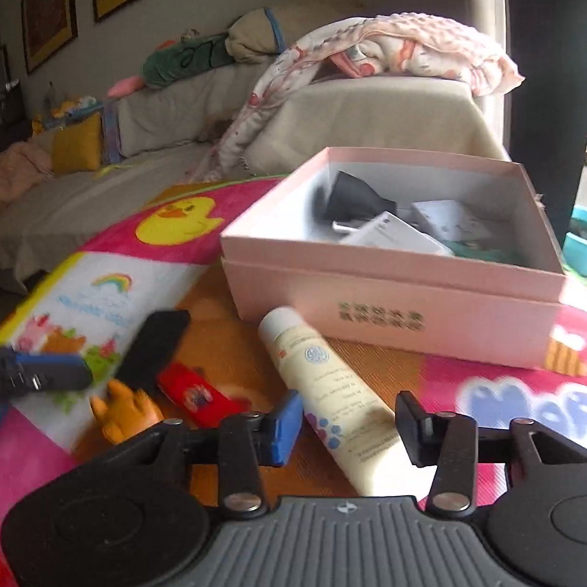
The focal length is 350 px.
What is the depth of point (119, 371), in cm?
20.0
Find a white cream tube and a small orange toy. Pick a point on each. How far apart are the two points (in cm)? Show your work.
White cream tube: at (338, 398), depth ≈ 13.9 cm
Small orange toy: at (127, 414), depth ≈ 13.7 cm
Difference across the image ≈ 9.9 cm
Depth difference = 13.9 - 13.7 = 0.2 cm
Straight-line distance = √(difference across the image² + depth difference²) = √(9.9² + 0.2²) = 9.9 cm
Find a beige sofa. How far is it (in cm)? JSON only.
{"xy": [366, 112], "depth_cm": 39.6}
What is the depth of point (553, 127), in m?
0.720
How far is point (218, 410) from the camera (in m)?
0.171
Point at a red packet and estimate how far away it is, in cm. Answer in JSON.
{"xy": [191, 395], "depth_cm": 17.9}
